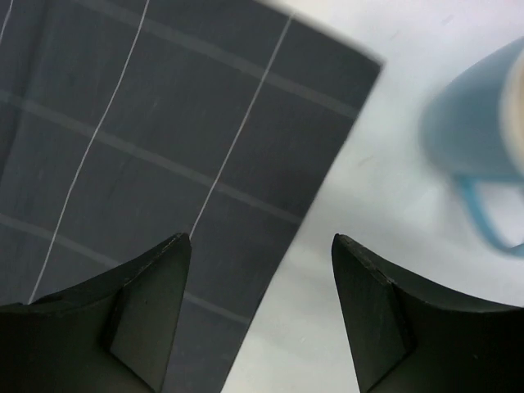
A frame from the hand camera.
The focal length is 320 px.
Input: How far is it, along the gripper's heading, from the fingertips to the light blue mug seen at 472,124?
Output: 5.9 cm.
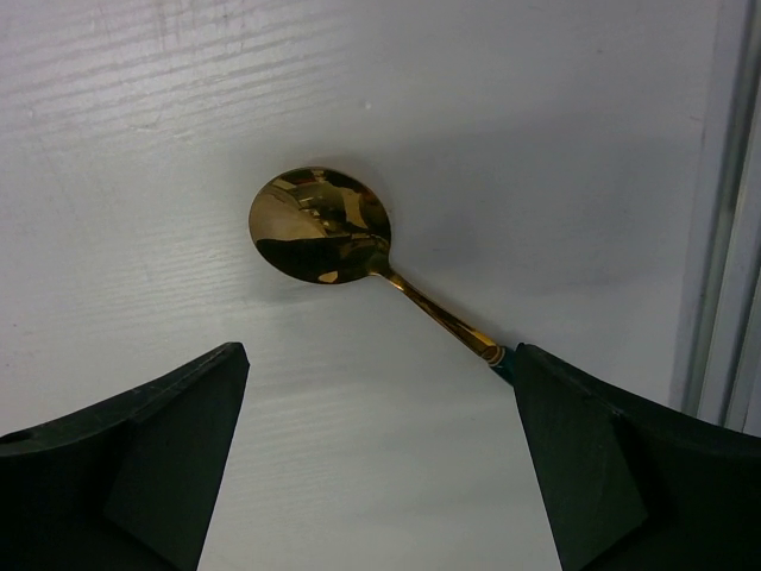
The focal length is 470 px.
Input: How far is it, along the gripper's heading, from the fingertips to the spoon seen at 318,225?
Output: 2.8 cm.
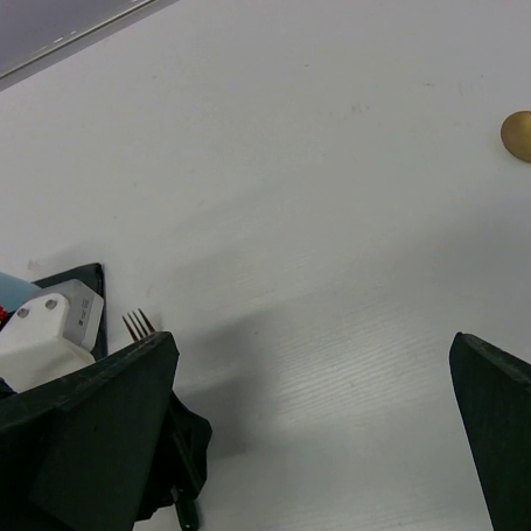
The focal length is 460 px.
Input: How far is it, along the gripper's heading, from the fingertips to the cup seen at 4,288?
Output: 14.9 cm.
